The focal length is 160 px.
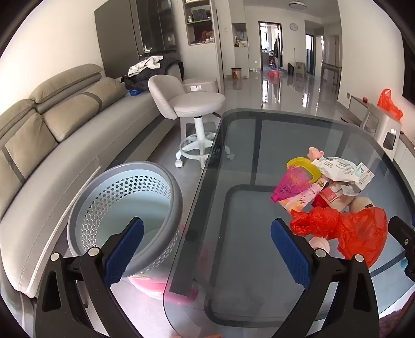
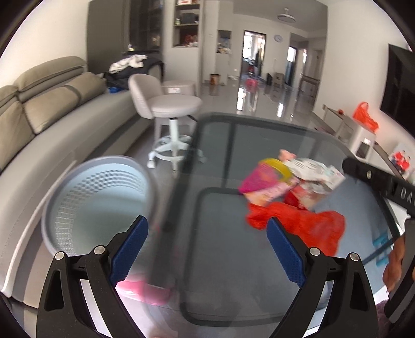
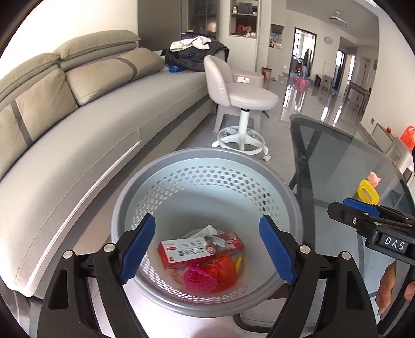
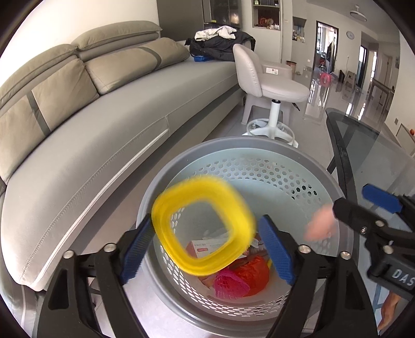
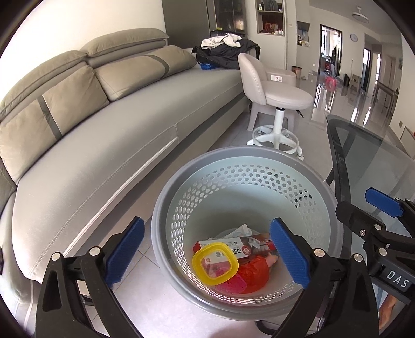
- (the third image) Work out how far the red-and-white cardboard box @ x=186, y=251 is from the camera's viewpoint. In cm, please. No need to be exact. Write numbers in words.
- Twenty-nine centimetres
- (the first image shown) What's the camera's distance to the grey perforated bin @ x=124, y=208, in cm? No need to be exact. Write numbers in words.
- Thirty-nine centimetres
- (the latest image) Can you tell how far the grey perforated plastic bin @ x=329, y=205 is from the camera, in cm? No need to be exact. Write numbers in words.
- Eighteen centimetres
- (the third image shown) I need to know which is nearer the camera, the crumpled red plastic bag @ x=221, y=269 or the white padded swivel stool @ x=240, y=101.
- The crumpled red plastic bag
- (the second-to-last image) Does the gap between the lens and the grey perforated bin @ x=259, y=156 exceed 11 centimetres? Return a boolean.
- True
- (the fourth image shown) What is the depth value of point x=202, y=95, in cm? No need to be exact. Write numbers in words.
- Fifty-five centimetres
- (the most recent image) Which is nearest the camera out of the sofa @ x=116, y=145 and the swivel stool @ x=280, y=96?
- The sofa
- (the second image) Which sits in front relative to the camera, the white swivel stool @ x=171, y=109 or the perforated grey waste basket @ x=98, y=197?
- The perforated grey waste basket
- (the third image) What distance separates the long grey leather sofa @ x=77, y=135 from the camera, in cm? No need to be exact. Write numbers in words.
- Thirty-three centimetres
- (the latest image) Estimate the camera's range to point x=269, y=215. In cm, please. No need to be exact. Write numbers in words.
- Thirty-five centimetres
